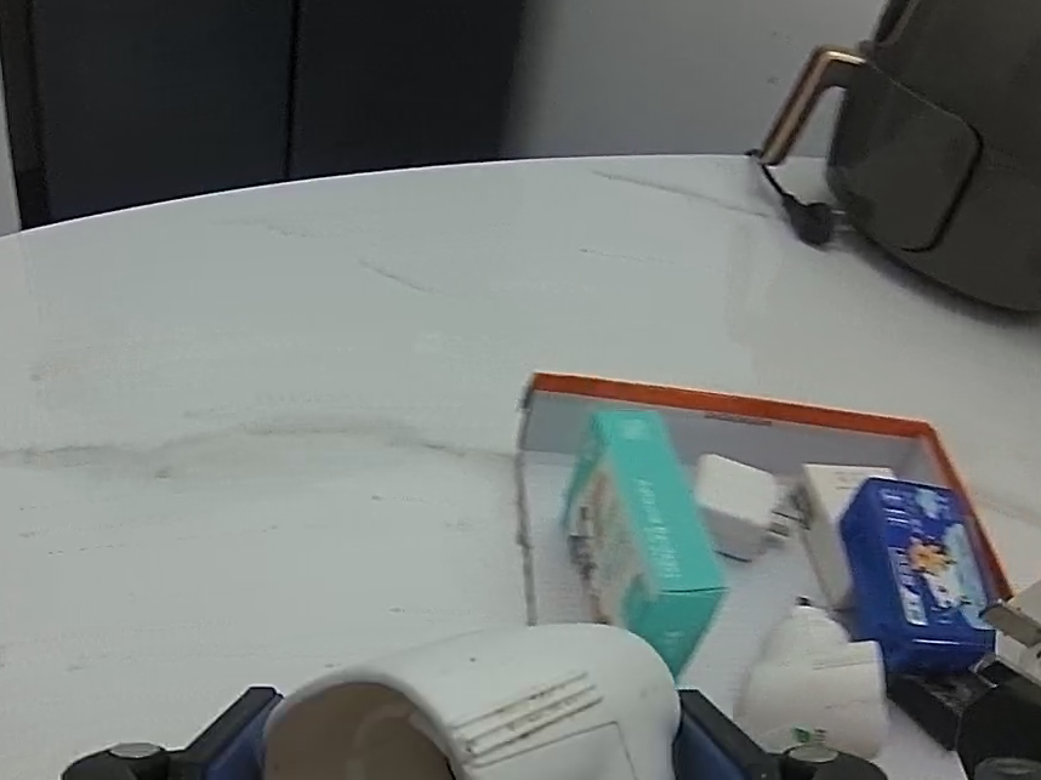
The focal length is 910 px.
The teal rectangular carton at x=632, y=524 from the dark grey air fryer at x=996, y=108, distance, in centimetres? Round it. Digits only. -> 49
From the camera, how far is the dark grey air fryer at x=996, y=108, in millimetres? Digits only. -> 552
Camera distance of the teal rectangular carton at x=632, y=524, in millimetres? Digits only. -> 341
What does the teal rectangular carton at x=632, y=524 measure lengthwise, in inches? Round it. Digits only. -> 4
